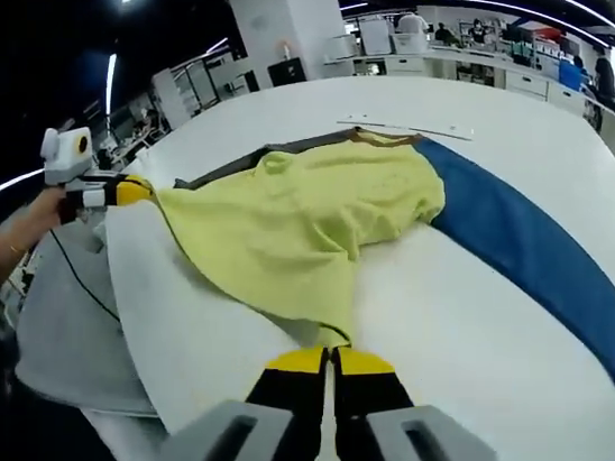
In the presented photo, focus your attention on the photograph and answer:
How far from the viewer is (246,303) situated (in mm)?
209

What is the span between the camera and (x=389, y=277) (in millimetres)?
192

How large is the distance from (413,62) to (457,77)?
2.659 metres

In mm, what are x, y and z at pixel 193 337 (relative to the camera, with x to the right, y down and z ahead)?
(-116, 105, 200)

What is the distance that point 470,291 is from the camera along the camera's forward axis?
0.157 m

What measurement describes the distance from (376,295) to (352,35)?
2.811 m

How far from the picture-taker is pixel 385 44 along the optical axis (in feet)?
5.462

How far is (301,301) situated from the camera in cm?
18.4

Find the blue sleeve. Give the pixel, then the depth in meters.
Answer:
(528, 257), 0.150 meters

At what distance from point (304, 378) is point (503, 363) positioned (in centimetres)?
14.9

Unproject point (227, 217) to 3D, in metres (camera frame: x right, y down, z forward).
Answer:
(-0.101, -0.017, 0.286)

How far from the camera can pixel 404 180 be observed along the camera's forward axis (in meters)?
0.269

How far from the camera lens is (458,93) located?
516 millimetres

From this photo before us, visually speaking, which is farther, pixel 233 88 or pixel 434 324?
pixel 233 88

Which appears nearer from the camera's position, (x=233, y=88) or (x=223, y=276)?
(x=223, y=276)

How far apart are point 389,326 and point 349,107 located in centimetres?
57.3

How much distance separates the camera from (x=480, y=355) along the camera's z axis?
4.68 inches

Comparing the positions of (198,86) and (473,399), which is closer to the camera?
(473,399)
